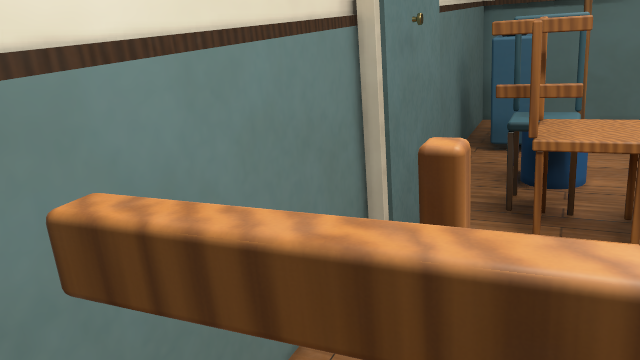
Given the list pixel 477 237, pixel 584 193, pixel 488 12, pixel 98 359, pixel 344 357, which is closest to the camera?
pixel 477 237

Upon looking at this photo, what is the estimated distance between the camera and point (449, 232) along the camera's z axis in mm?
247

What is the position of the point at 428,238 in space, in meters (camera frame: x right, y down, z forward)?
(0.049, 0.026, 0.242)

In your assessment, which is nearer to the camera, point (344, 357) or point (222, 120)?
point (222, 120)

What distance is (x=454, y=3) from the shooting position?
3.701 metres

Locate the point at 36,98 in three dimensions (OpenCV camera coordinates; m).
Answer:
(-0.464, -0.133, 0.877)

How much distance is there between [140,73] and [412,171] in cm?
169.2

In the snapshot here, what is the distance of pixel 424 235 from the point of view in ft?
0.806

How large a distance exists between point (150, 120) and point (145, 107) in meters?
0.030

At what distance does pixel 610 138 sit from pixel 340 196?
113.2cm

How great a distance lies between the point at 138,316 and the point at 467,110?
141.64 inches

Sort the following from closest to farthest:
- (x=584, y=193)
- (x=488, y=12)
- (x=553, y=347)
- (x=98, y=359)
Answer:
(x=553, y=347) < (x=98, y=359) < (x=584, y=193) < (x=488, y=12)

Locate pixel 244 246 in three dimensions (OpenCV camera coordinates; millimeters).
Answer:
(-37, 33, 263)

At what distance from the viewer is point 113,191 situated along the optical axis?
1036 millimetres

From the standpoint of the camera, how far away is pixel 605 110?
176.68 inches

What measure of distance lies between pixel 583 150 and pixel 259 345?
151.4cm

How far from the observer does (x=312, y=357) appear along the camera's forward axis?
1.736 m

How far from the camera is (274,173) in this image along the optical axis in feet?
5.201

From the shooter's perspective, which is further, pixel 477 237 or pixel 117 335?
pixel 117 335

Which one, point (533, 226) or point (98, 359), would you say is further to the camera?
point (533, 226)

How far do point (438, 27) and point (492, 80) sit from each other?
1.076 meters

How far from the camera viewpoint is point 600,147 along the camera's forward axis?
214.8cm

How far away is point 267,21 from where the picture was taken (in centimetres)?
153.8
